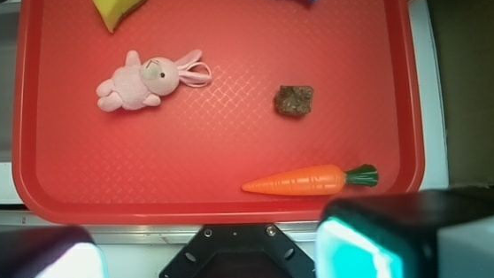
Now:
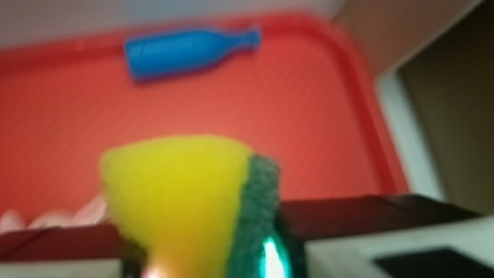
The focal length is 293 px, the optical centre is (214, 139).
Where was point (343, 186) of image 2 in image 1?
[369, 77]
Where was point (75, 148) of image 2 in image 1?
[176, 18]
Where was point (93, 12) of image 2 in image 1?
out of view
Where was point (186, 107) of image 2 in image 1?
[260, 0]
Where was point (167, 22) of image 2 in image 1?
out of view
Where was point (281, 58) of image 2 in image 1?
out of view
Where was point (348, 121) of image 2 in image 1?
[383, 31]
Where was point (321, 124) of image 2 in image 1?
[362, 29]
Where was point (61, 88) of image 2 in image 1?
out of view
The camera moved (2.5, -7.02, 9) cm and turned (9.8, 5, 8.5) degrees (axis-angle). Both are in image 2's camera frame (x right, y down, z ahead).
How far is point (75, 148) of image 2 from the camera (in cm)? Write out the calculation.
Match in image 1: (176, 18)
Lens distortion: small
Without the rotation = (176, 18) rotated by (-9.8, -5, -8.5) degrees = (139, 80)
Shift in y = 80 − 148 = -68 px
Pixels from centre = 80 − 139 = -59 px
Depth = (focal length × move down − pixels from centre × move ahead) / shift = (293 × (-7.02) − (-59) × 9) / (-68) = (-2056.86 − (-531)) / (-68) = -1525.86 / (-68) = 22.4 cm
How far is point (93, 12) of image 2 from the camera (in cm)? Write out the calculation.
Match in image 1: out of view, so can't triangulate
Depth ≈ 22.9 cm
